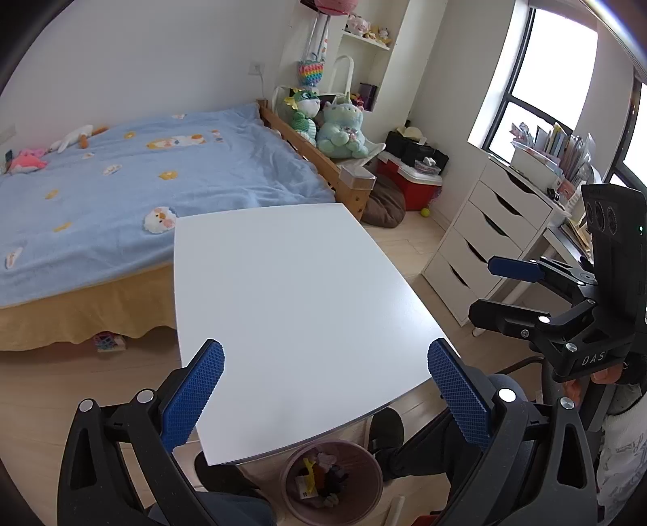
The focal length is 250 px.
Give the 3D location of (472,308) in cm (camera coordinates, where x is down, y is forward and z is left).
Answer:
(2.1, 13.3, -9.0)

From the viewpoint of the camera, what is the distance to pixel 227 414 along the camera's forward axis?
0.20 m

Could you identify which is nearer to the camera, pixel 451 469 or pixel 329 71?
pixel 451 469

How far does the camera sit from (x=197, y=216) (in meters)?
0.40

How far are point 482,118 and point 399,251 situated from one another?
112.8 centimetres

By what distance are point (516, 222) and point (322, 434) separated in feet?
3.05

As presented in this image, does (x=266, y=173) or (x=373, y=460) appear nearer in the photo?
(x=373, y=460)

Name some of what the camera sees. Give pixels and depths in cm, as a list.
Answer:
- red cooler box (413, 186): 148.4 cm
- small labelled wrapper (305, 484): 45.2 cm
- white table (291, 316): 30.6 cm

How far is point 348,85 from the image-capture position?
46.34 inches

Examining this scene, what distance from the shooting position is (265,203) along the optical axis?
0.53m

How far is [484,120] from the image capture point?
1192mm

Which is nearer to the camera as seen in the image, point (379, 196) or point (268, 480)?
point (268, 480)

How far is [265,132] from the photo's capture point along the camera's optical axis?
3.039ft

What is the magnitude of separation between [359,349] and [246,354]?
0.438ft

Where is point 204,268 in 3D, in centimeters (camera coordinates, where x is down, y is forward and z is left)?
(-0.8, 32.3, 17.3)

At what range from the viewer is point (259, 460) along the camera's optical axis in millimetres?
515

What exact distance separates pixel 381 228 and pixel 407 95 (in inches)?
39.89

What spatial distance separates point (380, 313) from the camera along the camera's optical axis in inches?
13.43
